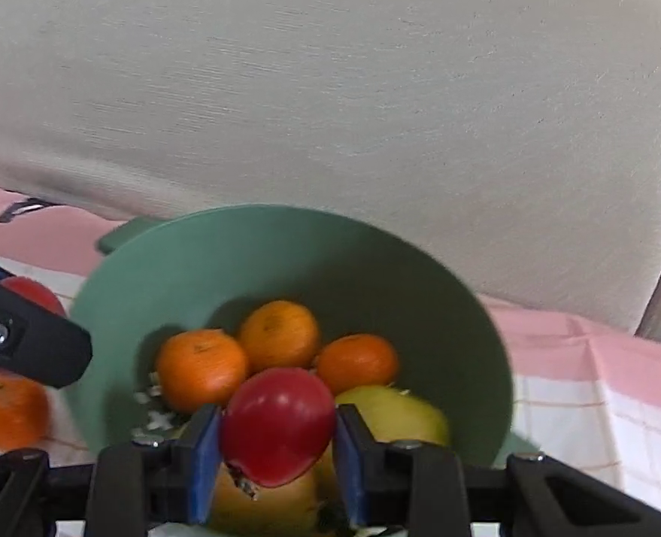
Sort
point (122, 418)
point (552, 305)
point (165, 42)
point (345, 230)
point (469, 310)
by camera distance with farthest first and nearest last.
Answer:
point (552, 305)
point (165, 42)
point (345, 230)
point (469, 310)
point (122, 418)

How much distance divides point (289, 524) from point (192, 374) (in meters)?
0.099

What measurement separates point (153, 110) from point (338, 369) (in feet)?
0.898

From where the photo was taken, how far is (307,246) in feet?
1.049

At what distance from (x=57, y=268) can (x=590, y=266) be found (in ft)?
1.363

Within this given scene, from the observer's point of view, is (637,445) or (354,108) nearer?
(637,445)

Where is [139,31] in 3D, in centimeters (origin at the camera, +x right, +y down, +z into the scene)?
(-15.2, -19.4, 41.1)

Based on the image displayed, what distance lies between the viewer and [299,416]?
0.138m

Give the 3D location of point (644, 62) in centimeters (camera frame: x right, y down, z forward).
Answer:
(26.2, -17.0, 39.0)

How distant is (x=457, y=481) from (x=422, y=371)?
21.4 centimetres

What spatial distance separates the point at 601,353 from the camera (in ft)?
1.224

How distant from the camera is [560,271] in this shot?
1.449 ft

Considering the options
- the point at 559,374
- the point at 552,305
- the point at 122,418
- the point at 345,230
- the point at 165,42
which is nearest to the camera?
the point at 122,418

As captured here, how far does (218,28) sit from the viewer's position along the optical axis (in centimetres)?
40.7

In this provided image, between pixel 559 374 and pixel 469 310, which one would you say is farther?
pixel 559 374

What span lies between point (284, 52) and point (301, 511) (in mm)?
331

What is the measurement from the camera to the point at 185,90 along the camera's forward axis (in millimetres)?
422

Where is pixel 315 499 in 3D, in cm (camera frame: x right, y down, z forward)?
(-0.5, 9.3, 21.4)

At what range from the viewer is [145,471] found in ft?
0.320

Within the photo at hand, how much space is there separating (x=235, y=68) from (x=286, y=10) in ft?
0.200

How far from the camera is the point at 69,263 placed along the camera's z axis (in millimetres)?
363

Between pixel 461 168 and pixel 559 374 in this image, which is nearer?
pixel 559 374

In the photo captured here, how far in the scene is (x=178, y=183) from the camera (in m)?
0.447
